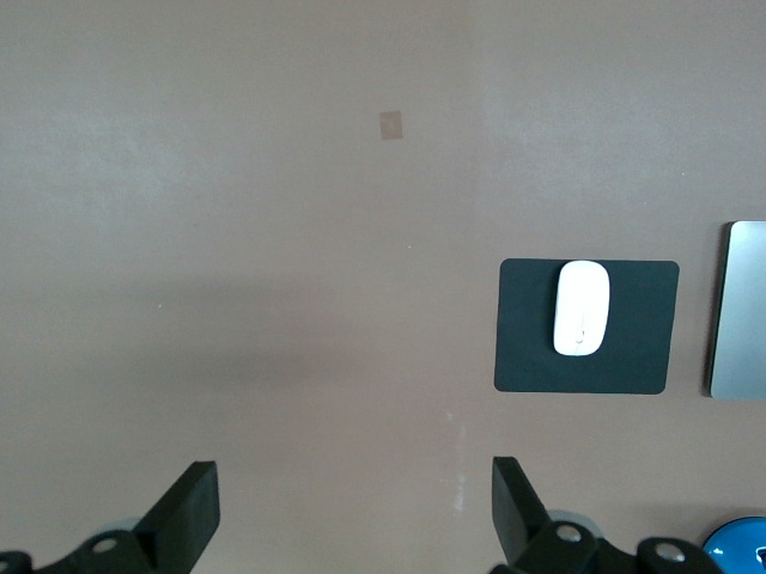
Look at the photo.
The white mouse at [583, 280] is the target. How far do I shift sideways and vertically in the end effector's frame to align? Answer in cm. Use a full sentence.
To line the gripper up with the white mouse at [583, 280] in its own frame, it should move 23.4 centimeters right and 4.4 centimeters up.
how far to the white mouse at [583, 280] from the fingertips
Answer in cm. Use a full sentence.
Right now, the white mouse at [583, 280] is 44.0 centimeters from the gripper tips.
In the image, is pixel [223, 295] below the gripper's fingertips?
No.
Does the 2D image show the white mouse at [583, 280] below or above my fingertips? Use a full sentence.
The white mouse at [583, 280] appears above the fingertips in the 2D image.
